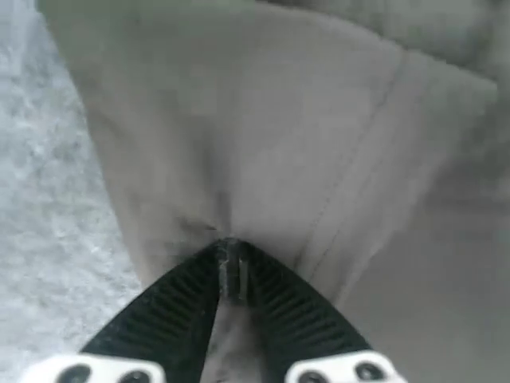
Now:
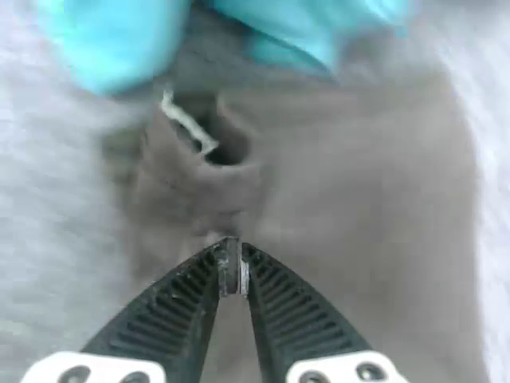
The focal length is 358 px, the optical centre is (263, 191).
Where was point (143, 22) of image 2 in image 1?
out of view
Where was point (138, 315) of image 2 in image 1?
on the gripper
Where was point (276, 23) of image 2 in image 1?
out of view
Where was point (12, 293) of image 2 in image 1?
out of view
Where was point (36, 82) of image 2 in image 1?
out of view
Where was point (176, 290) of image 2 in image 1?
on the gripper
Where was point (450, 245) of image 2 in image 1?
out of view
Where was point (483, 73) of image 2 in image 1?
out of view
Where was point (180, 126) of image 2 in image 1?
moved
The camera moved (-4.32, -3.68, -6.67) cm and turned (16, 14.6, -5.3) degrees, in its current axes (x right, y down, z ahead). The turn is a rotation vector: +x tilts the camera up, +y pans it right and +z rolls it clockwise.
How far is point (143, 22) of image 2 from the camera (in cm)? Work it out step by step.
In image 1: out of view, so can't triangulate
Depth by eye ≈ 11.5 cm
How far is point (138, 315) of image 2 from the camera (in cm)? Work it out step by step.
In image 1: it moves with the camera, so can't triangulate
Depth by eye ≈ 9.1 cm
